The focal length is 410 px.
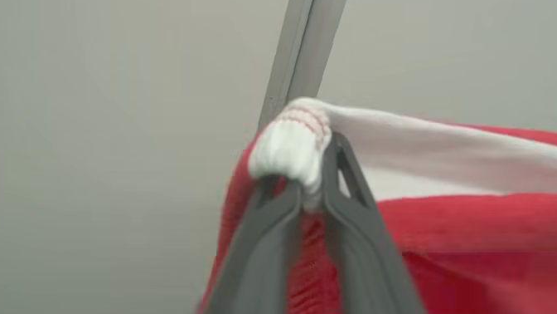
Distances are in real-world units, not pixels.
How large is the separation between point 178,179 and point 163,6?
18.2 centimetres

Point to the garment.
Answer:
(539, 280)

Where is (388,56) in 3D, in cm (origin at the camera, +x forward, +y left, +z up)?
(44.3, -12.5, 11.3)

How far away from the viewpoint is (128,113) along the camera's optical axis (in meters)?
0.394

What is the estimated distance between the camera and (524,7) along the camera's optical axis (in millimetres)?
452

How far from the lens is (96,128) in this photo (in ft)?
1.286

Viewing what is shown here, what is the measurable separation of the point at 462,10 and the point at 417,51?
7.1 cm

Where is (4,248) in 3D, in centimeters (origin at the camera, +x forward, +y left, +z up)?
(43.1, 26.8, -9.0)

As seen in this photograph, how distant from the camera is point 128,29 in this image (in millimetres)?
355

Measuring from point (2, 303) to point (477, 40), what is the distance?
60.3cm

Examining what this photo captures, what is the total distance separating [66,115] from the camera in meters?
0.380

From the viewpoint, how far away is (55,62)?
13.99 inches

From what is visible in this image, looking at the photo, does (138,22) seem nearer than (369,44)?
Yes

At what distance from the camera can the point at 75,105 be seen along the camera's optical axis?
377mm

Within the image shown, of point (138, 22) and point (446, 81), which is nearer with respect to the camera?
point (138, 22)

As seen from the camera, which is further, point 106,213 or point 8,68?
point 106,213

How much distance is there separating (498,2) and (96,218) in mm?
505

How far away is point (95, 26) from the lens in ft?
1.139
